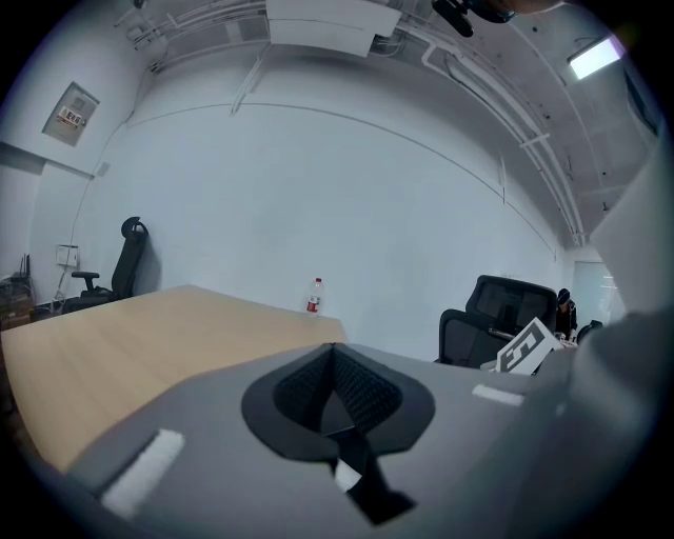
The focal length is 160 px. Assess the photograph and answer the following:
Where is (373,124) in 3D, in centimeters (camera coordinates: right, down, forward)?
(28.5, -108.2, 94.0)

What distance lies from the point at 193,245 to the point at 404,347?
159.4 cm

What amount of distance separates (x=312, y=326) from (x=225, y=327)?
395mm

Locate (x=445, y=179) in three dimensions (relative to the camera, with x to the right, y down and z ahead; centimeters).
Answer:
(90.5, -72.8, 105.0)

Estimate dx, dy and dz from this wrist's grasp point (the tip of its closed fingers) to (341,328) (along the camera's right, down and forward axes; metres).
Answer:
(0.026, 0.278, 0.718)

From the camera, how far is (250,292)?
2.842 ft

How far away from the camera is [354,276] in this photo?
0.956m

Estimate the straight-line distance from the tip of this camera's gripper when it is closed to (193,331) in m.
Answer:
0.612

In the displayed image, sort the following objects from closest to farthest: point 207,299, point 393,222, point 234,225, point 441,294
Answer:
point 207,299, point 234,225, point 393,222, point 441,294

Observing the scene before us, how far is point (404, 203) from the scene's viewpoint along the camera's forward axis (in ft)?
3.256

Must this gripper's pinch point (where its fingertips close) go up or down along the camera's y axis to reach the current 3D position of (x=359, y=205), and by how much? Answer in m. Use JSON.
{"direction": "up", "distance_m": 0.441}

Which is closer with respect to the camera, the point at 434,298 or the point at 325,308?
the point at 325,308

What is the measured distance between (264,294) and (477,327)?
3.335 ft

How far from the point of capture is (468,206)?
1.098 metres

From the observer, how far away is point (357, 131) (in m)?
0.923

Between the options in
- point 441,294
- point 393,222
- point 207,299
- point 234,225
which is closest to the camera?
point 207,299

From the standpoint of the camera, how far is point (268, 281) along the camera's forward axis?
0.880 metres

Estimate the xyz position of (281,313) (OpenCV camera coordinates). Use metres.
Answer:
(-0.295, 0.248, 0.829)

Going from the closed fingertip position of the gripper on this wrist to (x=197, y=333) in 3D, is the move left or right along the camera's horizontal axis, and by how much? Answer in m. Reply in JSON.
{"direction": "left", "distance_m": 0.479}

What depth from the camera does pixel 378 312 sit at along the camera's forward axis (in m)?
0.992

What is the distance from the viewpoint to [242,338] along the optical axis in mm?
498

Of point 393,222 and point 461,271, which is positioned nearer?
point 393,222

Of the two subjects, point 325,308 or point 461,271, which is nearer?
point 325,308

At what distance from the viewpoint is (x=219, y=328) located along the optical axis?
49.7cm

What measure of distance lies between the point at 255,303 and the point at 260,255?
283 millimetres

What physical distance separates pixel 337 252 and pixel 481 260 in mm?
1340

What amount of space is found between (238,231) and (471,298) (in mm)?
1206
